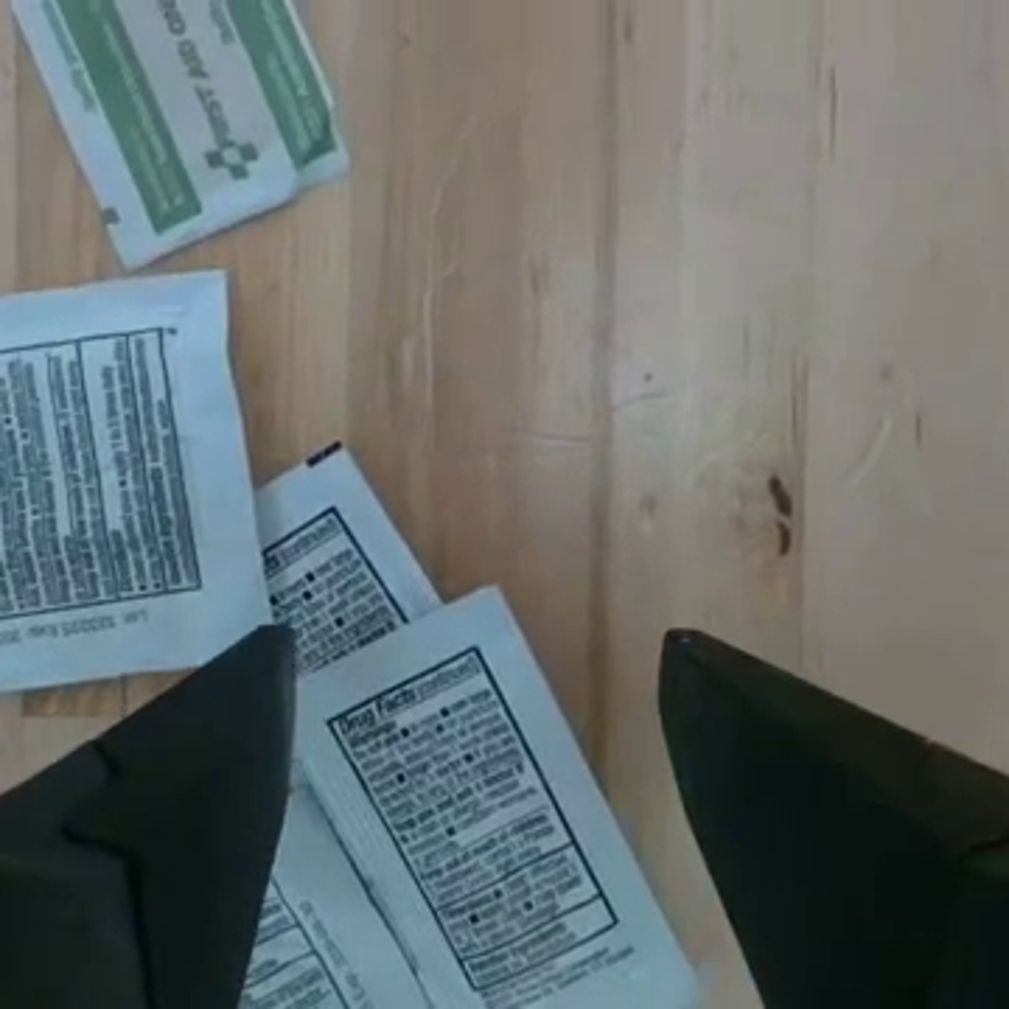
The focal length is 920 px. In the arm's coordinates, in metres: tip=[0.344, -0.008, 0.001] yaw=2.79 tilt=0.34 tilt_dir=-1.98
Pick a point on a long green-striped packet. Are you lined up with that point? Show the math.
Long green-striped packet: at (183, 79)
Going straight down, the gripper lands at: (475, 652)
Error right in the picture ~ -0.036 m
Error up in the picture ~ 0.072 m
Picture right, in the arm's axes = (cos(yaw), sin(yaw)) = (cos(2.79), sin(2.79)) = (-0.939, 0.344)
Picture up, in the arm's axes = (-sin(yaw), cos(yaw)) = (-0.344, -0.939)
Move = error right * picture right + error up * picture up = -0.036 * (-0.939, 0.344) + 0.072 * (-0.344, -0.939) = (0.009, -0.080) m
New position = tip + move = (0.344, -0.008) + (0.009, -0.080) = (0.353, -0.088) m
Distance to move = sqrt(0.009**2 + (-0.080)**2) = 0.081 m
Lined up (within 0.02 m)? 0.081 >= 0.02, so no
